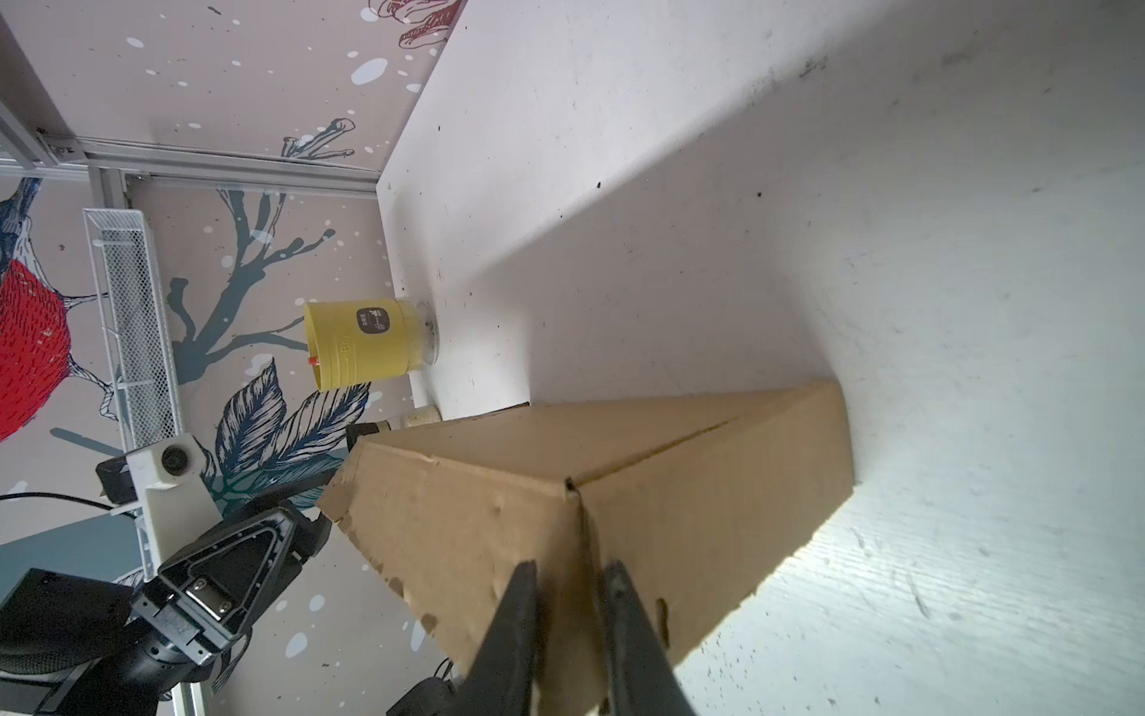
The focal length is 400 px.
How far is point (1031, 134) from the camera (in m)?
0.136
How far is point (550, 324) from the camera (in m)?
0.373
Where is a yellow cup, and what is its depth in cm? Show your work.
Location: (371, 339)
Edge pixels: (367, 300), (375, 379)
Span in pixels = √((375 − 367)² + (379 − 300)²) = 79 px
Actual span ≈ 10.4 cm
Distance = focal length × actual span ÷ span in pixels = 400 × 10.4 ÷ 79 = 52.7 cm
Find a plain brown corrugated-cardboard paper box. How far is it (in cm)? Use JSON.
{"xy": [701, 483], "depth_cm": 12.0}
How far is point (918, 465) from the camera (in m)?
0.172
